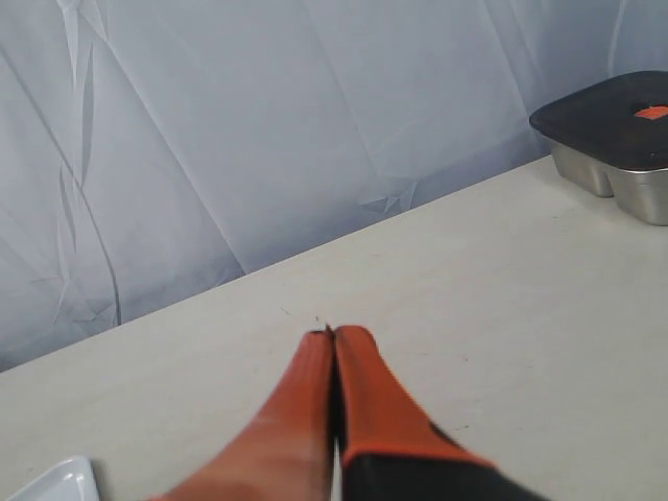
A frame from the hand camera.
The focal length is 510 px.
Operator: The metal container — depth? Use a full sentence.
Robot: Along the camera's viewing axis, the metal container is 498 mm out.
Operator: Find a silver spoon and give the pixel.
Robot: I don't see a silver spoon.
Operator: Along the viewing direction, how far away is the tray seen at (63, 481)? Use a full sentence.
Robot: The photo places the tray seen at (63, 481) at a depth of 469 mm.
